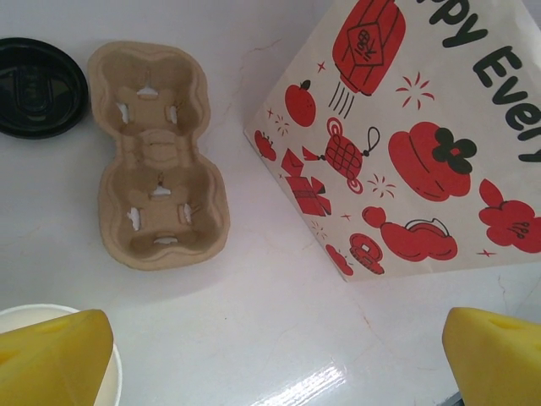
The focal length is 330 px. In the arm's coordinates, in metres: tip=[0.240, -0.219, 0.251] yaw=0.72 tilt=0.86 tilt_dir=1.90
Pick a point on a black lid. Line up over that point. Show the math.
Black lid: at (44, 88)
Spot straight below the gripper: (173, 319)
Error right in the picture: about -0.134 m
Error up in the picture: about 0.202 m
Picture right, in the arm's axes = (cos(yaw), sin(yaw)) = (cos(0.72), sin(0.72)) = (0.752, 0.659)
Picture up, in the arm's axes = (-sin(yaw), cos(yaw)) = (-0.659, 0.752)
Move = error right * picture right + error up * picture up = -0.134 * (0.752, 0.659) + 0.202 * (-0.659, 0.752) = (-0.234, 0.064) m
Target = tip + move = (0.240, -0.219) + (-0.234, 0.064) = (0.006, -0.155) m
Length of the move = sqrt((-0.234)^2 + 0.064^2) = 0.243 m
Lined up before moving (within 0.02 m)? 0.243 >= 0.02, so no
